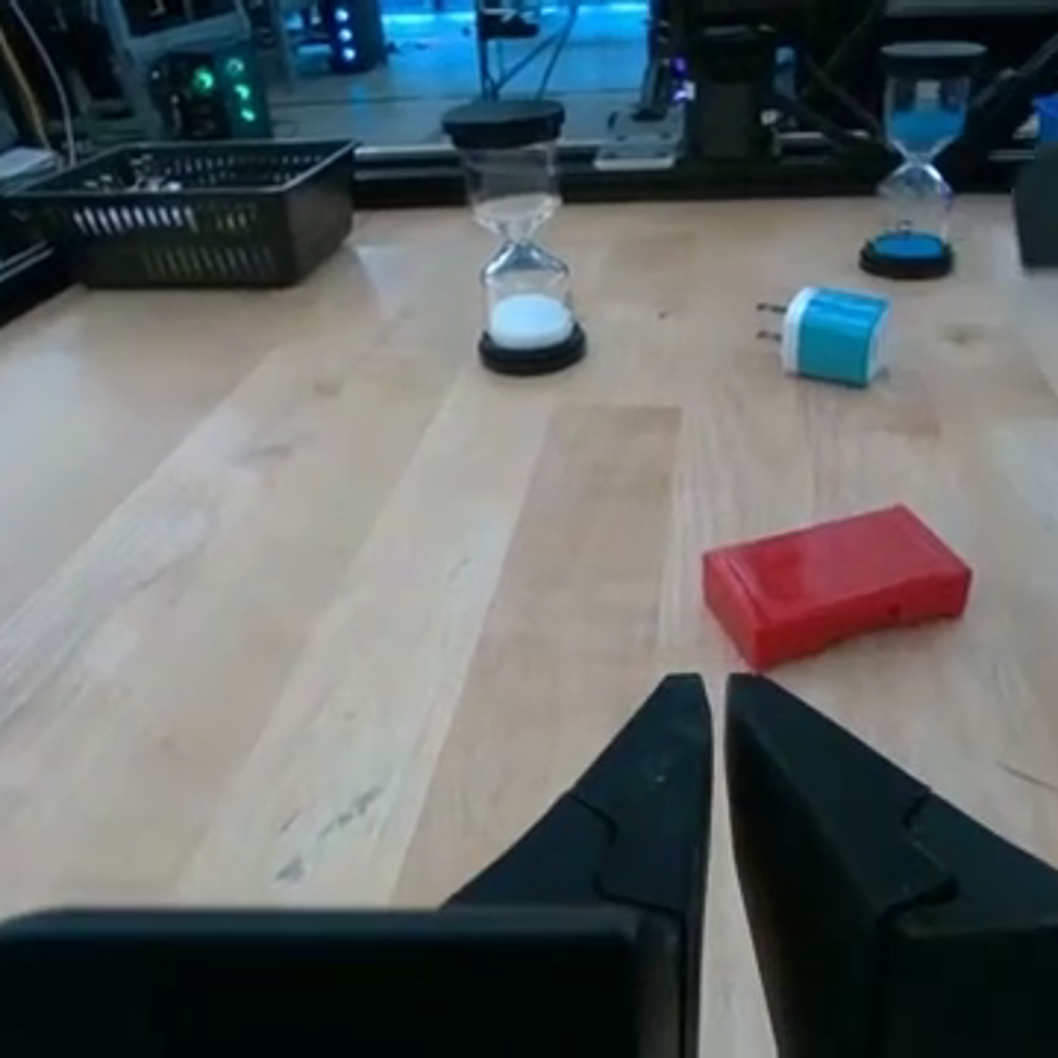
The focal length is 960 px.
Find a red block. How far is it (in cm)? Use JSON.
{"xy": [830, 583], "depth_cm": 24.2}
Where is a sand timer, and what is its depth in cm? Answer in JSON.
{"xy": [504, 130], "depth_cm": 34.5}
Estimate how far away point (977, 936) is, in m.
0.05
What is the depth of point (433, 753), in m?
0.22
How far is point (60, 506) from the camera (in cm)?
32.6
